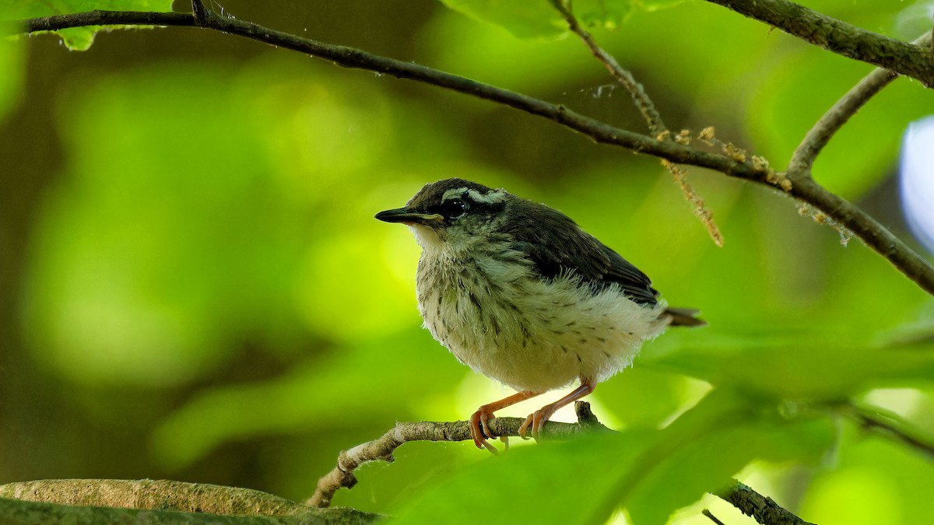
From where this photo was taken, how far away is the bird?
Options: 37.4 centimetres | 21.0 centimetres
37.4 centimetres
